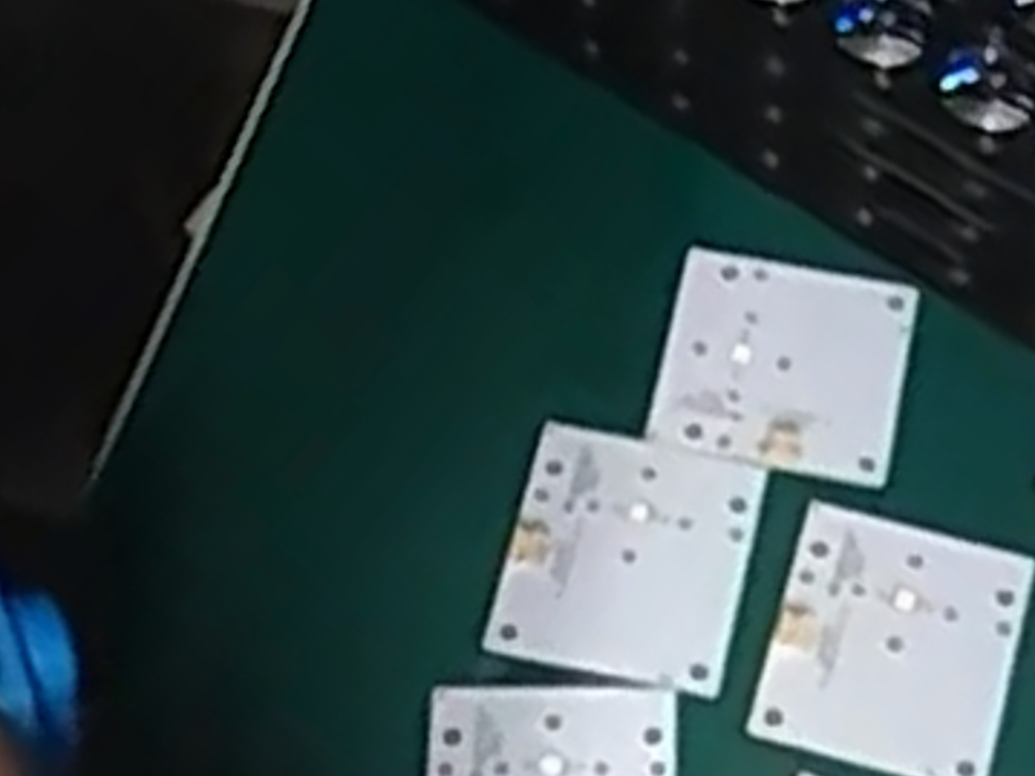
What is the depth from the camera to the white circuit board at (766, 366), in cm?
41.0
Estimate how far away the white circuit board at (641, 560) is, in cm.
38.8
